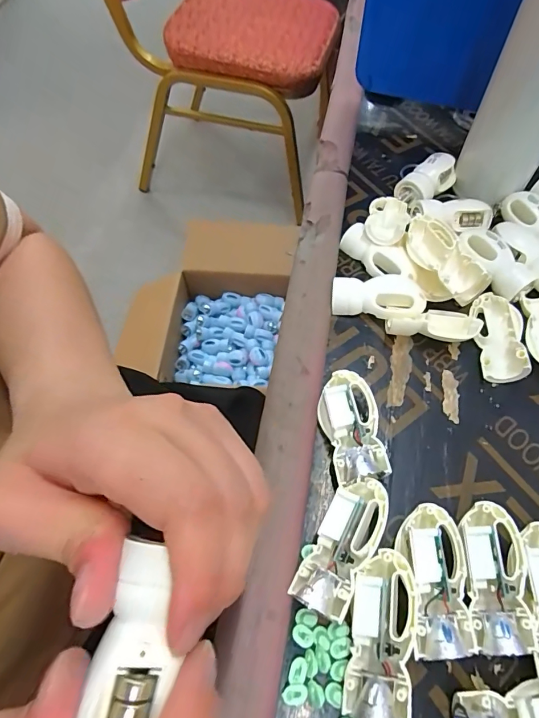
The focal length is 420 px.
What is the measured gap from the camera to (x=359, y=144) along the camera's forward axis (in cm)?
38.7

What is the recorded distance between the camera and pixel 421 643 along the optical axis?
193mm

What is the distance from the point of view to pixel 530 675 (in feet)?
0.62

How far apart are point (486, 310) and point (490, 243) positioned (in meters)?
0.05

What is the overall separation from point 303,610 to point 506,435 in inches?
6.21

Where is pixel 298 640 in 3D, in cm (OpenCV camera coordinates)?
(1.8, 13.3, 20.7)

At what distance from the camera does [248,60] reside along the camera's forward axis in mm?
958

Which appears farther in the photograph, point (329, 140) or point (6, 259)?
point (329, 140)

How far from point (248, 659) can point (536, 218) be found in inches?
13.63

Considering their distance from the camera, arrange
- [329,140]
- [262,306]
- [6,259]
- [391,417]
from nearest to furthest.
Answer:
[391,417] < [6,259] < [329,140] < [262,306]

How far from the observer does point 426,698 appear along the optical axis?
194 mm

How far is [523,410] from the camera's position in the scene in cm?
25.5

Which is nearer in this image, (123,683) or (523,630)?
(123,683)

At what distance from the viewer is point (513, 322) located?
0.27m

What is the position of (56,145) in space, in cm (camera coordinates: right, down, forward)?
(-96.2, -103.1, 218.3)

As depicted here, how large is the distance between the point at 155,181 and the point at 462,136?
1.25m

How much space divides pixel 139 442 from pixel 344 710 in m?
0.15

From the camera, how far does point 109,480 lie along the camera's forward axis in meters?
0.14

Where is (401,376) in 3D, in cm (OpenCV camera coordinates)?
(9.3, 1.1, 27.2)

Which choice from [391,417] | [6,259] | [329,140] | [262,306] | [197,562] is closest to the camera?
[197,562]

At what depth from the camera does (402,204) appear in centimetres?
33.4

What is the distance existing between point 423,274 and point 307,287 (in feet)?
0.28

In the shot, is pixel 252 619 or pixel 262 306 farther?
pixel 262 306
